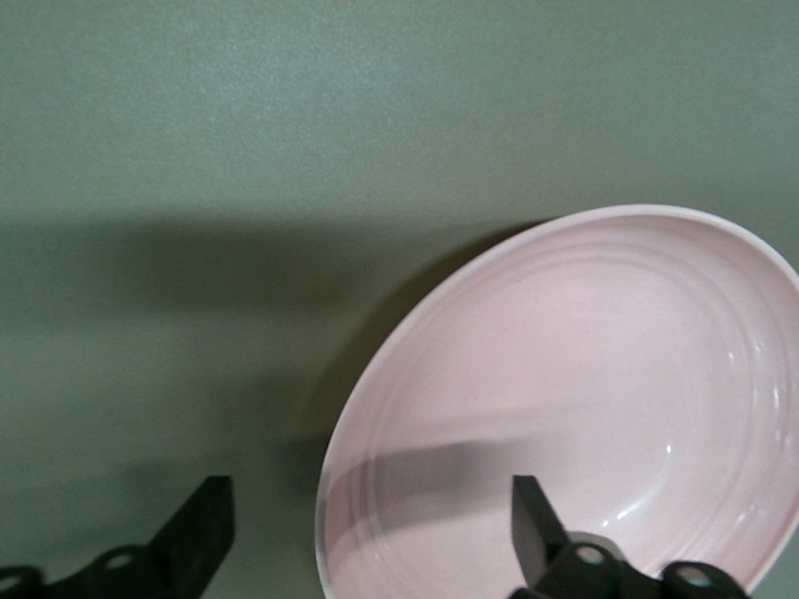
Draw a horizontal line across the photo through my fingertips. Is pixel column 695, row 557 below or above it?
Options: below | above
below
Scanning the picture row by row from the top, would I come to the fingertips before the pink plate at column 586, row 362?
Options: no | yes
no
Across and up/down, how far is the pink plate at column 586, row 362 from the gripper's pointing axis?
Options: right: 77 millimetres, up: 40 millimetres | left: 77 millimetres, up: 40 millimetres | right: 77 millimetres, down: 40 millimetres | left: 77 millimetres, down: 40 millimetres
right: 77 millimetres, up: 40 millimetres
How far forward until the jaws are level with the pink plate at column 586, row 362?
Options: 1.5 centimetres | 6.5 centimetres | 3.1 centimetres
1.5 centimetres
